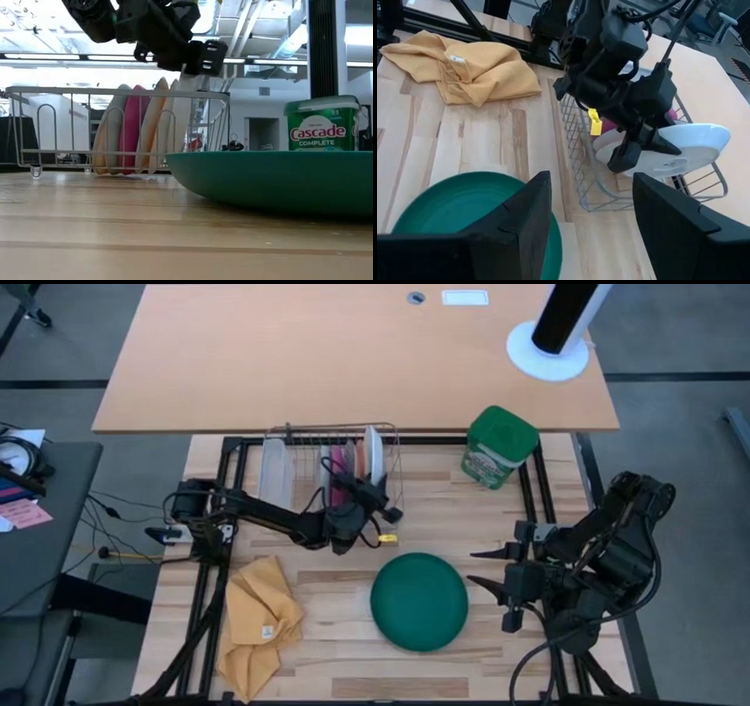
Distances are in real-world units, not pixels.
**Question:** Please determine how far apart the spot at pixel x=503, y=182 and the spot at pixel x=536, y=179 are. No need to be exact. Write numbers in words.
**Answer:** fifteen inches

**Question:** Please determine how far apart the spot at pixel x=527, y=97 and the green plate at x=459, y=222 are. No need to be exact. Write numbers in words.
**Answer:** fourteen inches

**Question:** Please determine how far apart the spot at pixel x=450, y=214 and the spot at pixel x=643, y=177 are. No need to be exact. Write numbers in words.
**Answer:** sixteen inches

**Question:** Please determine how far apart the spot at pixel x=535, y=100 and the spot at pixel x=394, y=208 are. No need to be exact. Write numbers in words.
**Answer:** sixteen inches

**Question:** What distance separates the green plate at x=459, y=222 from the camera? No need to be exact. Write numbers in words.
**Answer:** sixteen inches

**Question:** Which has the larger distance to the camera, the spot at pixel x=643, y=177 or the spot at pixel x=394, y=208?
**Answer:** the spot at pixel x=394, y=208

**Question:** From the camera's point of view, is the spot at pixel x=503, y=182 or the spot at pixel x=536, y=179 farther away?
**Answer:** the spot at pixel x=503, y=182

